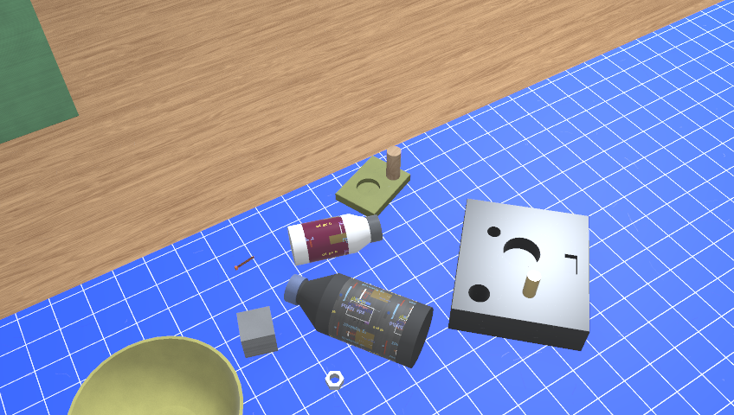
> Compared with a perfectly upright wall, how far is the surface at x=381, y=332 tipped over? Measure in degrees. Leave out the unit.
44
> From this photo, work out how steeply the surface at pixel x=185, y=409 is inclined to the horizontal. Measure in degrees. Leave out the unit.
3
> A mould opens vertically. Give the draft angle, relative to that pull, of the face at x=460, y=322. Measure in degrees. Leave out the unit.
0
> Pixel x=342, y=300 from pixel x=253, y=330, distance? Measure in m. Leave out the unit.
0.094
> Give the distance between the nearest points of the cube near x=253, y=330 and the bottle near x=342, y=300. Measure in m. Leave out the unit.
0.017
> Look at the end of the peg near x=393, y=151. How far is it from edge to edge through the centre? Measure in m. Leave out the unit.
0.017
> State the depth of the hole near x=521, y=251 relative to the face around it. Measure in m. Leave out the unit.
0.020
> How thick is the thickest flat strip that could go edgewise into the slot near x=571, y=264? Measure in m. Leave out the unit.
0.013
